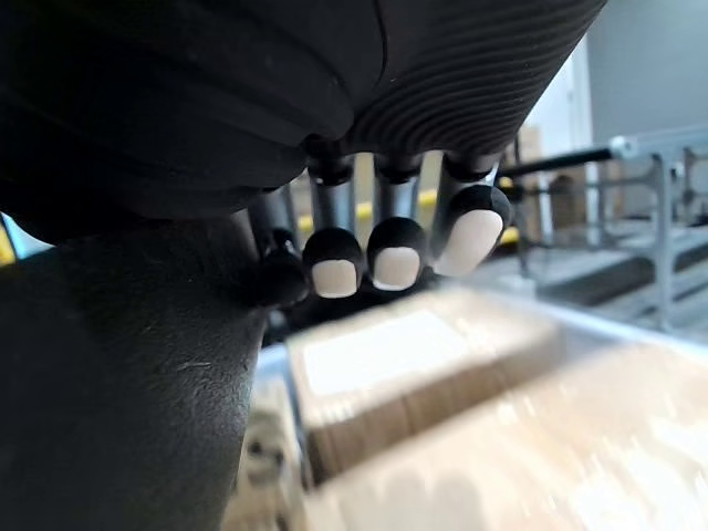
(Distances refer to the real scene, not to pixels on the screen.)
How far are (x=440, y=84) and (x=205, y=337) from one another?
2.88 inches

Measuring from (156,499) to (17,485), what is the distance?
0.091 feet

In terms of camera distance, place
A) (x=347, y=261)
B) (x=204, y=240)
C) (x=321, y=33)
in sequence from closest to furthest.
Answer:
(x=321, y=33) → (x=204, y=240) → (x=347, y=261)

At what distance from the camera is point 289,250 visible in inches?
4.40

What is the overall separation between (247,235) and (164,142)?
4.6cm

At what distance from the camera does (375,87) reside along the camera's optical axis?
6.4cm

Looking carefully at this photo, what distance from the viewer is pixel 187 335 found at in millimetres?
72

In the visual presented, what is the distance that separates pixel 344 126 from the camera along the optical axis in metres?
0.07

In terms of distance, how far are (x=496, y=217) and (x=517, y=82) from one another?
1.61 inches

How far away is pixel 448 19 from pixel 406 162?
0.160ft

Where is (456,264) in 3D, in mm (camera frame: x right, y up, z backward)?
(38, 5, -114)

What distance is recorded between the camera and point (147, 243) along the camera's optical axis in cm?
6.3

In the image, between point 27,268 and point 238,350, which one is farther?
point 238,350

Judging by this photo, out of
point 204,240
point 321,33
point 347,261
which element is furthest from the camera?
point 347,261

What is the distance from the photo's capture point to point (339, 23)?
1.87 inches

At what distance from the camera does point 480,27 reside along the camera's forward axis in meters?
0.05

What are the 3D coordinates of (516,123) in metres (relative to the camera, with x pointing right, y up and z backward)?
(0.041, 0.038, -0.081)

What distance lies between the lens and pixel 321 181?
113 millimetres

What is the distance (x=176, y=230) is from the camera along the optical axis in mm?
70

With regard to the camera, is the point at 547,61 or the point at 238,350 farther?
the point at 238,350

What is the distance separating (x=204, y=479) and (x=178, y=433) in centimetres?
1.7

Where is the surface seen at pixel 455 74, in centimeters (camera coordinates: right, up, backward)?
(2.0, 3.8, -6.1)

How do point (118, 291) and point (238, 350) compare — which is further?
point (238, 350)
